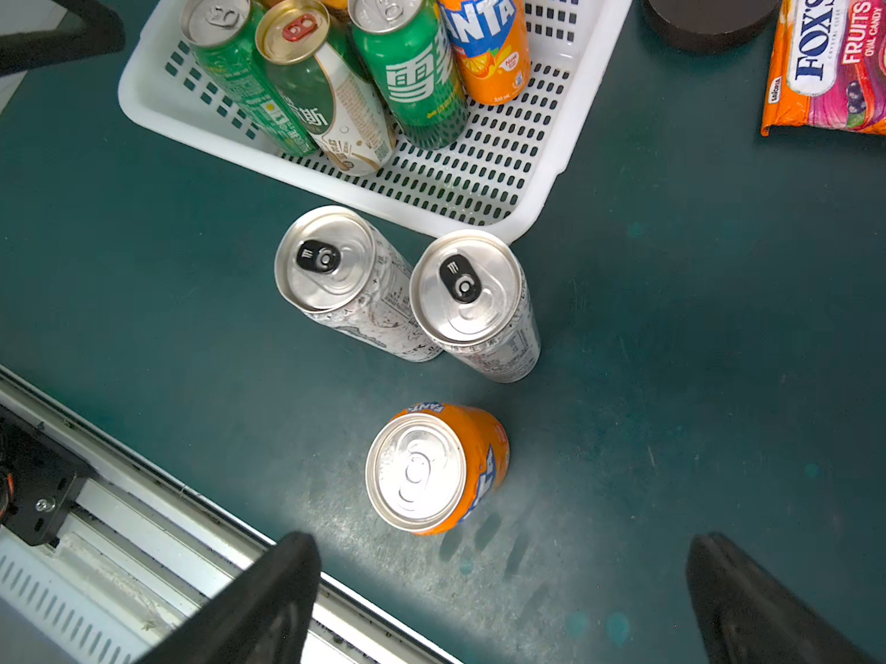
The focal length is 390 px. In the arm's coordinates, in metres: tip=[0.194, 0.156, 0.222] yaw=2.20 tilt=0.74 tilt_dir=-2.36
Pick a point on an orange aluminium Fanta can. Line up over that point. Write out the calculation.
Orange aluminium Fanta can: at (439, 454)
Spot straight below the gripper: (533, 485)
Offset right in the picture: about -0.043 m
Offset up in the picture: about 0.023 m
Picture right, in the arm's axes = (cos(yaw), sin(yaw)) = (cos(2.20), sin(2.20)) = (-0.589, 0.808)
Picture up, in the arm's axes = (-sin(yaw), cos(yaw)) = (-0.808, -0.589)
Move = offset right * picture right + offset up * picture up = -0.043 * (-0.589, 0.808) + 0.023 * (-0.808, -0.589) = (0.007, -0.048) m
Target = tip + move = (0.194, 0.156) + (0.007, -0.048) = (0.201, 0.108) m
Length of the move = sqrt(0.007^2 + (-0.048)^2) = 0.049 m
Lined up before the move (within 0.02 m)? 0.049 >= 0.02, so no
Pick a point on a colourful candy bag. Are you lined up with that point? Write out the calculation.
Colourful candy bag: at (877, 65)
Spot straight below the gripper: (533, 485)
Offset right in the picture: about 0.275 m
Offset up in the picture: about 0.298 m
Picture right, in the arm's axes = (cos(yaw), sin(yaw)) = (cos(2.20), sin(2.20)) = (-0.589, 0.808)
Picture up, in the arm's axes = (-sin(yaw), cos(yaw)) = (-0.808, -0.589)
Move = offset right * picture right + offset up * picture up = 0.275 * (-0.589, 0.808) + 0.298 * (-0.808, -0.589) = (-0.403, 0.047) m
Target = tip + move = (0.194, 0.156) + (-0.403, 0.047) = (-0.209, 0.203) m
Length of the move = sqrt((-0.403)^2 + 0.047^2) = 0.406 m
Lined up (within 0.02 m)? 0.406 >= 0.02, so no
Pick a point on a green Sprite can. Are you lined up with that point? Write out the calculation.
Green Sprite can: at (401, 38)
Spot straight below the gripper: (533, 485)
Offset right in the picture: about -0.081 m
Offset up in the picture: about 0.276 m
Picture right, in the arm's axes = (cos(yaw), sin(yaw)) = (cos(2.20), sin(2.20)) = (-0.589, 0.808)
Picture up, in the arm's axes = (-sin(yaw), cos(yaw)) = (-0.808, -0.589)
Move = offset right * picture right + offset up * picture up = -0.081 * (-0.589, 0.808) + 0.276 * (-0.808, -0.589) = (-0.175, -0.228) m
Target = tip + move = (0.194, 0.156) + (-0.175, -0.228) = (0.019, -0.072) m
Length of the move = sqrt((-0.175)^2 + (-0.228)^2) = 0.287 m
Lined up (within 0.02 m)? 0.287 >= 0.02, so no
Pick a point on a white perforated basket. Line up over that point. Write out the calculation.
White perforated basket: at (485, 180)
Spot straight below the gripper: (533, 485)
Offset right in the picture: about -0.039 m
Offset up in the picture: about 0.250 m
Picture right, in the arm's axes = (cos(yaw), sin(yaw)) = (cos(2.20), sin(2.20)) = (-0.589, 0.808)
Picture up, in the arm's axes = (-sin(yaw), cos(yaw)) = (-0.808, -0.589)
Move = offset right * picture right + offset up * picture up = -0.039 * (-0.589, 0.808) + 0.250 * (-0.808, -0.589) = (-0.179, -0.179) m
Target = tip + move = (0.194, 0.156) + (-0.179, -0.179) = (0.015, -0.023) m
Length of the move = sqrt((-0.179)^2 + (-0.179)^2) = 0.253 m
Lined up before the move (within 0.02 m)? 0.253 >= 0.02, so no
